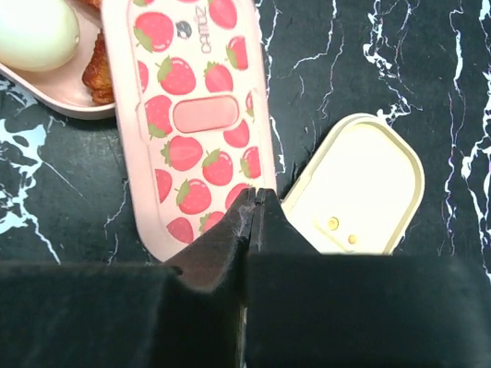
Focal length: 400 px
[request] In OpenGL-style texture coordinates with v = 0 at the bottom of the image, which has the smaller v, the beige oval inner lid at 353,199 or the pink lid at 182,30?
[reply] The beige oval inner lid
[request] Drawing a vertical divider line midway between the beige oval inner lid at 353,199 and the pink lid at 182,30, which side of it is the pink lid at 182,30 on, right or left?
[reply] Left
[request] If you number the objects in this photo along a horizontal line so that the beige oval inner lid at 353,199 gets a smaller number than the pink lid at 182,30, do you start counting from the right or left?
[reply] Right
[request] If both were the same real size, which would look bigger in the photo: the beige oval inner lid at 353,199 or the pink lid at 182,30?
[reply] The pink lid
